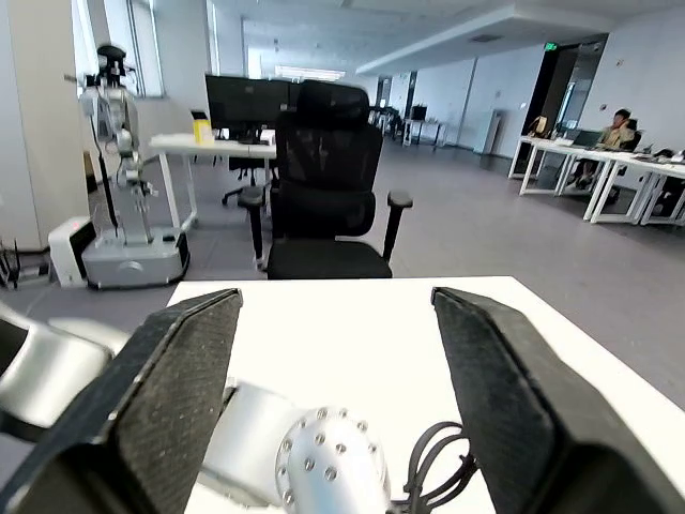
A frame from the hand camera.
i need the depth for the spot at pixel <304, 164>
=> The depth is 137.0 cm.
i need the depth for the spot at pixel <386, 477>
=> The depth is 17.7 cm.
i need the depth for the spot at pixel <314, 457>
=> The depth is 16.8 cm.
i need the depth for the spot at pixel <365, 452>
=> The depth is 17.2 cm.
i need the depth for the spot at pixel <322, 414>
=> The depth is 18.1 cm.
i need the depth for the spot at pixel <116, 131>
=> The depth is 173.2 cm.
